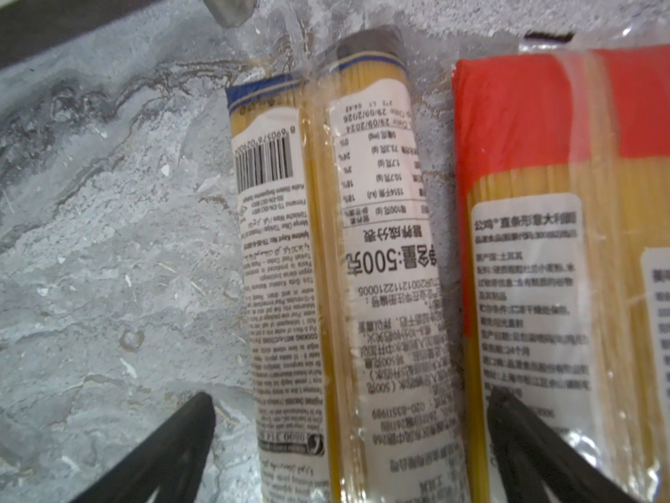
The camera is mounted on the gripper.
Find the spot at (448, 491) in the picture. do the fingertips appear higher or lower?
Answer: The fingertips are higher in the picture.
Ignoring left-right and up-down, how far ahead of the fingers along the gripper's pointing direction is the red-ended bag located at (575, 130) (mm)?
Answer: 40 mm.
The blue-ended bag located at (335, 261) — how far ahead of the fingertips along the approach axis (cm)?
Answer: About 3.1 cm along the axis.
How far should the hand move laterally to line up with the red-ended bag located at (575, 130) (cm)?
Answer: From here, 8.0 cm to the right.
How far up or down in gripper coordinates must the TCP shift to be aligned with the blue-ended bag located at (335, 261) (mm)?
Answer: It's 35 mm up in the gripper's frame.
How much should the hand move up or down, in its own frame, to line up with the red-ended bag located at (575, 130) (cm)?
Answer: Go 7.8 cm up.
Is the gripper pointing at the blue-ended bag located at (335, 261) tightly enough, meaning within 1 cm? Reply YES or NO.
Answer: NO
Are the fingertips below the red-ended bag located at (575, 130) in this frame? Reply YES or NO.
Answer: YES.
